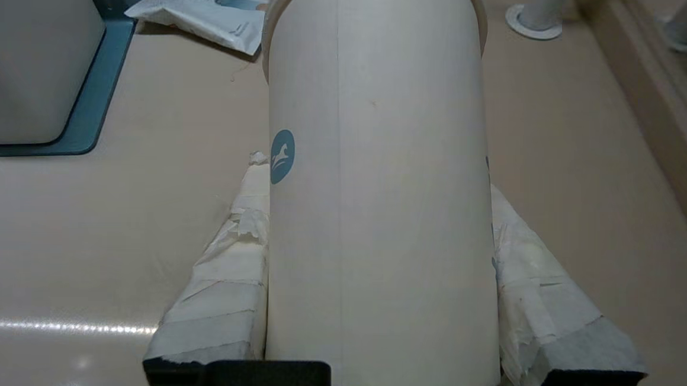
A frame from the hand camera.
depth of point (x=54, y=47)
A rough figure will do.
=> roughly 27 centimeters
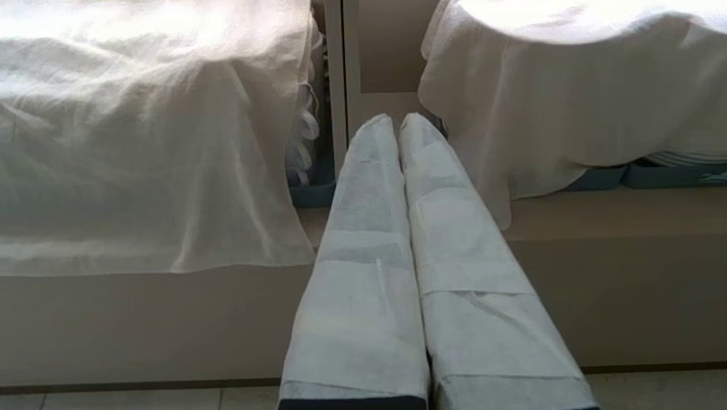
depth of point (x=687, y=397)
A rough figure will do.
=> roughly 111 centimeters
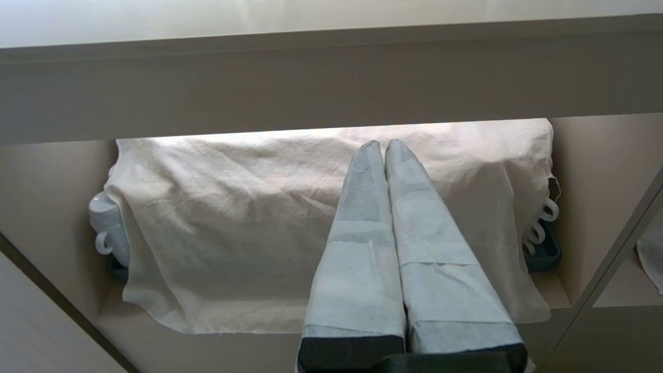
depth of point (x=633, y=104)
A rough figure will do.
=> roughly 39 centimeters
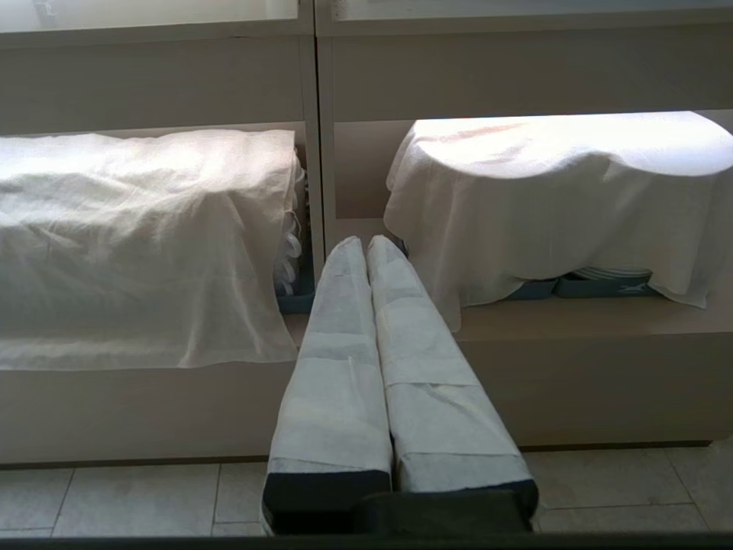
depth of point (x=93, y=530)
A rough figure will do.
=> roughly 97 centimeters
